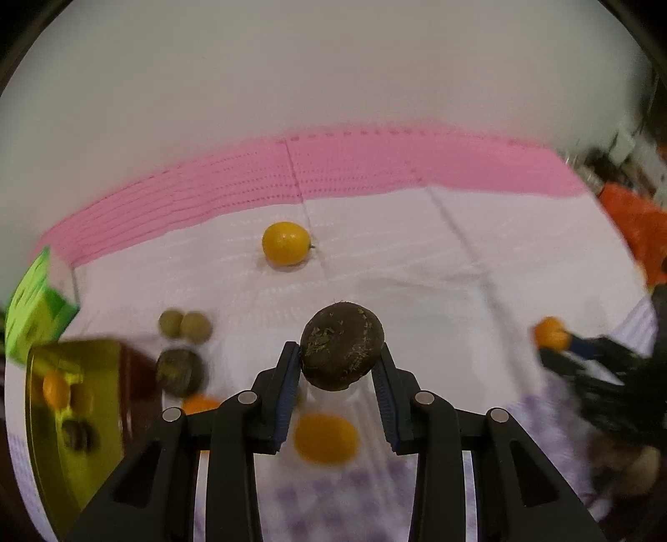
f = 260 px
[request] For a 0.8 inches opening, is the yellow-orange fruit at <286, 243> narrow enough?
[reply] No
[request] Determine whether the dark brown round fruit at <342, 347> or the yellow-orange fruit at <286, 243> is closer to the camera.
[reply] The dark brown round fruit
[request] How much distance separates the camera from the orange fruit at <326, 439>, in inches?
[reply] 4.9 inches
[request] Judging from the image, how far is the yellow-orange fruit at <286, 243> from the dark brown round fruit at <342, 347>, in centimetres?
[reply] 11.1 centimetres
